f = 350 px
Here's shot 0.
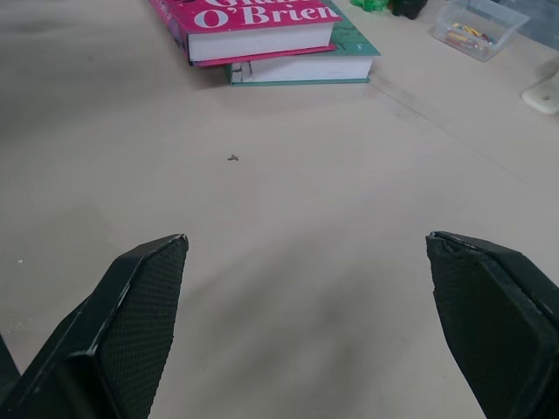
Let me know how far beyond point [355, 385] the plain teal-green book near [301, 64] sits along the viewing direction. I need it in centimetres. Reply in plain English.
The plain teal-green book near [301, 64] sits deeper in the scene than point [355, 385], by 17.8 centimetres.
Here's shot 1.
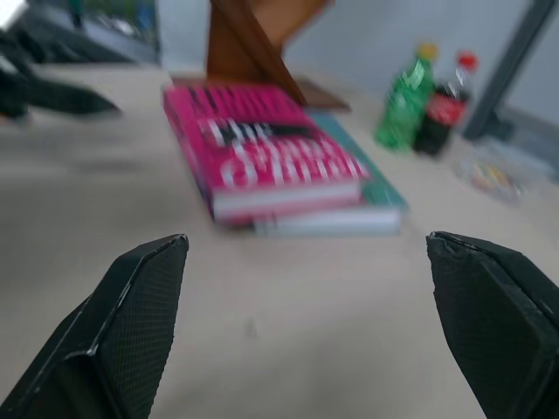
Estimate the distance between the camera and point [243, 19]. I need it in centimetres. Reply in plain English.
The z-distance from the camera to point [243, 19] is 50.0 centimetres.
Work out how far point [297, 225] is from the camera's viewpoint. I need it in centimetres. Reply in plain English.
Measured from the camera, point [297, 225] is 33.4 centimetres away.
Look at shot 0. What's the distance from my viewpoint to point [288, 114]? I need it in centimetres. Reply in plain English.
Looking through the camera, point [288, 114] is about 32.7 centimetres away.
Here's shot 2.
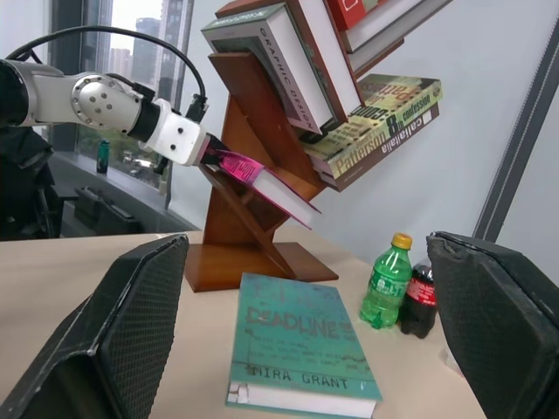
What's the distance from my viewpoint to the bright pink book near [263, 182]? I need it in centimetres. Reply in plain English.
The estimated depth of the bright pink book near [263, 182] from the camera is 45.0 centimetres.
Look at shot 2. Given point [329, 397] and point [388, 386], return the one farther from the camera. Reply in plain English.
As for point [329, 397] and point [388, 386], the farther away is point [388, 386].
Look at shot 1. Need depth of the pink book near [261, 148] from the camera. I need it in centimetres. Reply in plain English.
The camera depth at the pink book near [261, 148] is 33.4 centimetres.
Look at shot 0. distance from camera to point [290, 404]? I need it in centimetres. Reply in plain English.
The range from the camera to point [290, 404] is 16.3 centimetres.
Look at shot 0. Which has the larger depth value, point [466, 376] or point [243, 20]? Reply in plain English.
When point [466, 376] and point [243, 20] are compared by camera distance, the farther is point [243, 20].
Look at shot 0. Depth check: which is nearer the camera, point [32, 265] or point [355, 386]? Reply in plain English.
Of the two, point [32, 265] and point [355, 386], the one nearest the camera is point [355, 386].
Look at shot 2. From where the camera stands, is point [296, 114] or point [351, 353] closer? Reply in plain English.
From the camera's viewpoint, the closer of point [296, 114] and point [351, 353] is point [351, 353].
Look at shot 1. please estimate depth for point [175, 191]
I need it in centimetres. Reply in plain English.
The camera's distance to point [175, 191] comes out to 35.7 centimetres.
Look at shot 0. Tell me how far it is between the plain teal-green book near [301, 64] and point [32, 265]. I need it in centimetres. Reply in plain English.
The distance from the plain teal-green book near [301, 64] to point [32, 265] is 28.8 centimetres.
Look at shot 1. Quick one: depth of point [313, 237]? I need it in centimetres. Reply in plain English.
Along the camera's viewing axis, point [313, 237] is 33.7 centimetres out.
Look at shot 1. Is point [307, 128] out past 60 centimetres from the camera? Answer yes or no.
No
